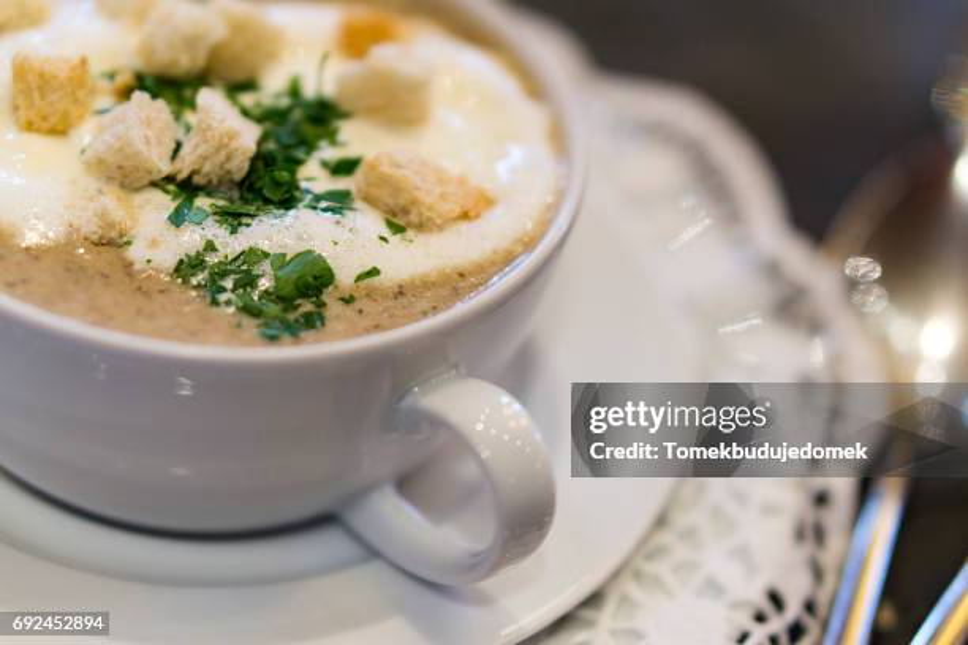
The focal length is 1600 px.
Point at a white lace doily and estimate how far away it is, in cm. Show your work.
Location: (744, 337)
Edge pixels: (696, 95), (744, 641)
Size in the image = sqrt((744 - 696)**2 + (641 - 95)**2) = 548 px
True size ~ 10.8 cm
Depth = focal length * true size / size in the image = 1600 * 10.8 / 548 = 31.5 cm
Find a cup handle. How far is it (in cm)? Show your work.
Location: (499, 468)
Edge pixels: (413, 574), (516, 399)
Size in the image = sqrt((516 - 413)**2 + (574 - 399)**2) = 203 px
True size ~ 3.0 cm
Depth = focal length * true size / size in the image = 1600 * 3.0 / 203 = 23.6 cm
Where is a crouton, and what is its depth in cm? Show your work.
Location: (418, 192)
Edge pixels: (356, 176), (489, 207)
Size in the image = sqrt((489 - 356)**2 + (207 - 176)**2) = 137 px
True size ~ 2.2 cm
Depth = focal length * true size / size in the image = 1600 * 2.2 / 137 = 25.7 cm
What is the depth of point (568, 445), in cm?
28.1
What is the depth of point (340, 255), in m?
0.253
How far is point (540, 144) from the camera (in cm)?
29.1
